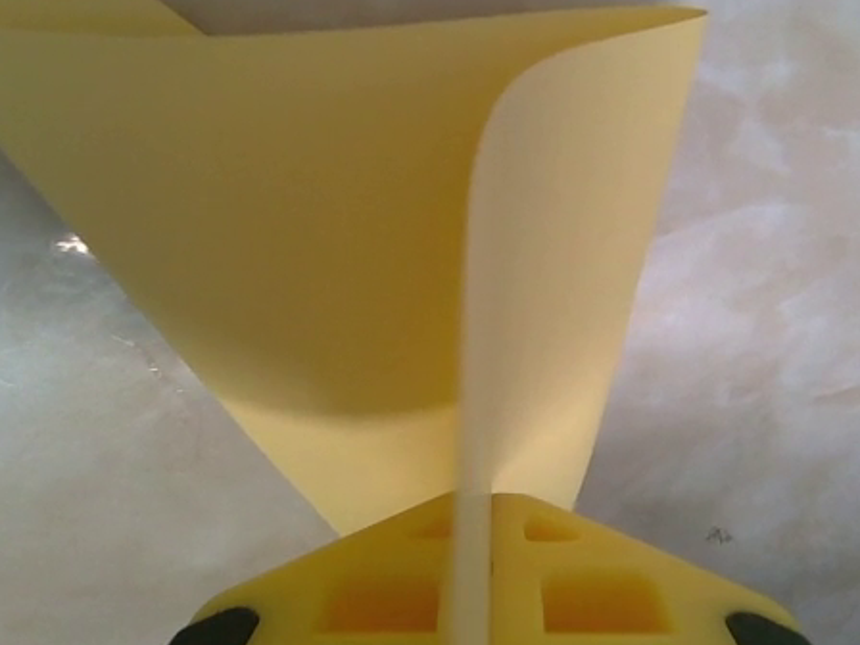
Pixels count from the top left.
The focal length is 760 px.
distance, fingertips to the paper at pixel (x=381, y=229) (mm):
40
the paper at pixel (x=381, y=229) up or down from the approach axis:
up
